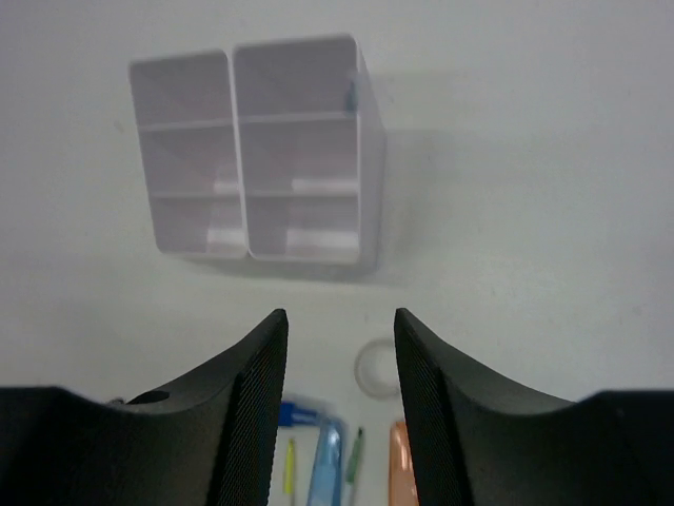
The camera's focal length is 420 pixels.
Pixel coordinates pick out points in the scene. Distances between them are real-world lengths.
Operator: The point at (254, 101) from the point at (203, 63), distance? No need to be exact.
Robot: 48 mm
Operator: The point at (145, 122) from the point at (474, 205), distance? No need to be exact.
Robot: 288 mm
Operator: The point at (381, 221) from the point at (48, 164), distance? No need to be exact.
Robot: 444 mm
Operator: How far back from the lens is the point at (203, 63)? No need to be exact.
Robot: 318 mm
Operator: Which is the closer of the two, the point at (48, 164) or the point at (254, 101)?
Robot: The point at (254, 101)
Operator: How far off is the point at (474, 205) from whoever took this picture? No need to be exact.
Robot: 364 mm
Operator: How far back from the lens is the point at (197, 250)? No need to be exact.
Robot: 415 mm
